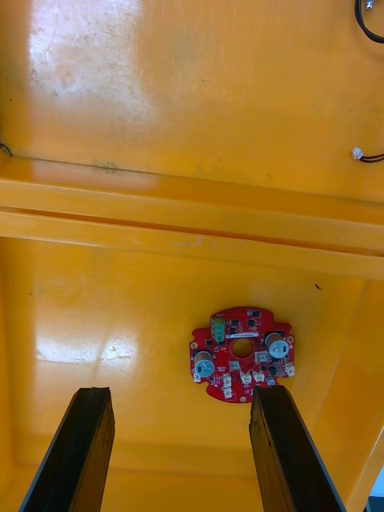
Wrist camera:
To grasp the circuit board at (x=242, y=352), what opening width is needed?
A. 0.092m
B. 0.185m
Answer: A
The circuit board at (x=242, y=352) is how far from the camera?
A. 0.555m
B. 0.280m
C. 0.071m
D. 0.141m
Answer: B
